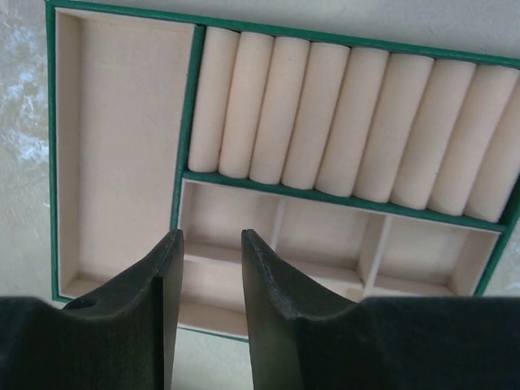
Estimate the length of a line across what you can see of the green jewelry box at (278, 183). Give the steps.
Physical size ≈ 21.4 cm
Edges: (50, 155), (519, 214)
Size in pixels = √((519 - 50)² + (214 - 155)²) = 473 px
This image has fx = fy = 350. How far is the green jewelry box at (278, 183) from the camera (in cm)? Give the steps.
Distance from the camera = focal length · physical size / size in pixels = 350 · 21.4 / 473 = 15.8 cm
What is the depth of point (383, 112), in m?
0.148
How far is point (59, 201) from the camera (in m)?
0.183
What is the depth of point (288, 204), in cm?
18.5
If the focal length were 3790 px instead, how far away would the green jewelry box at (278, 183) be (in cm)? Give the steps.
Distance from the camera = focal length · physical size / size in pixels = 3790 · 21.4 / 473 = 171.5 cm
